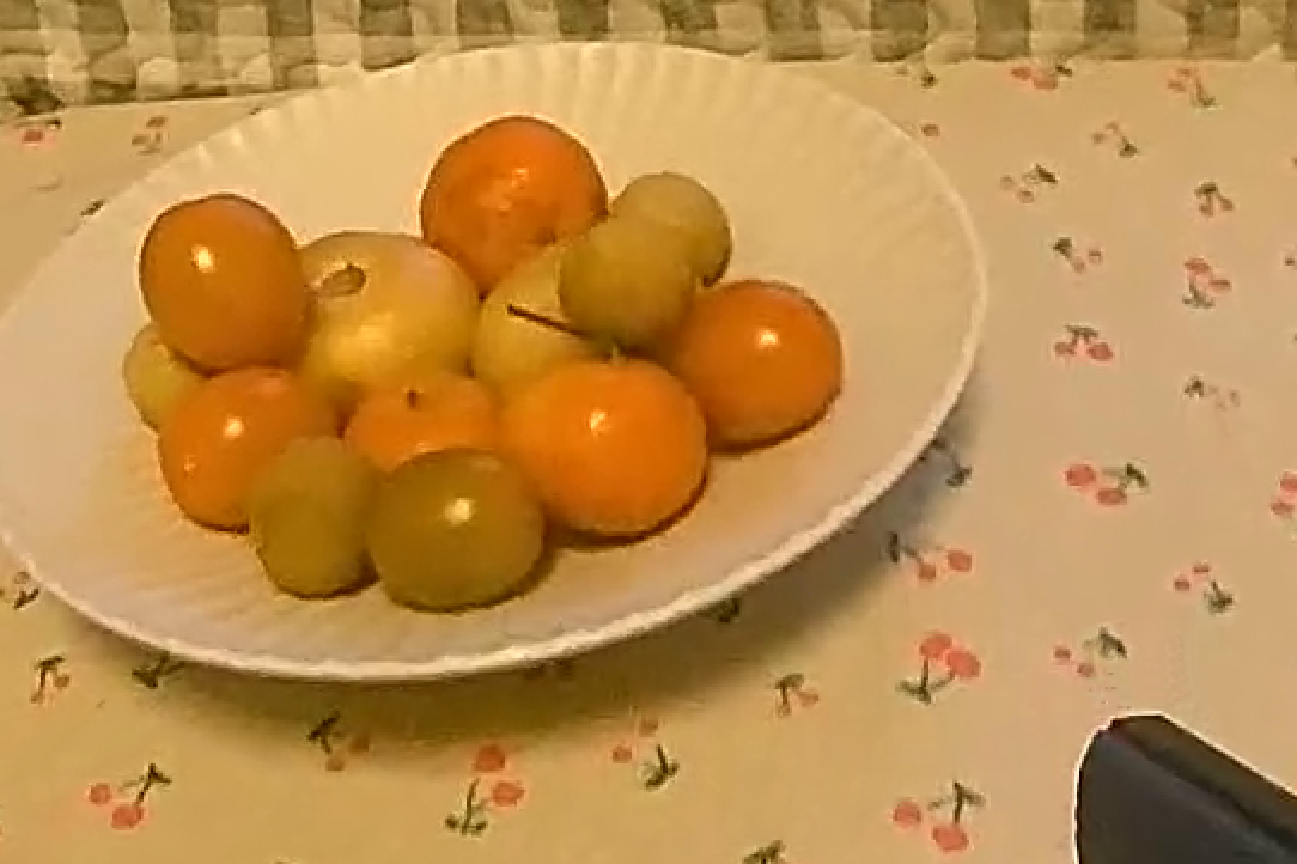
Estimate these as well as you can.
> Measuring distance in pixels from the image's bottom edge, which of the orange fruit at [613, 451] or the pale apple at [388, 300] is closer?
the orange fruit
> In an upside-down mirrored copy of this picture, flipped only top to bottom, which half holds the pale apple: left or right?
left
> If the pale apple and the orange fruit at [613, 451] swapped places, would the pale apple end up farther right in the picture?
yes
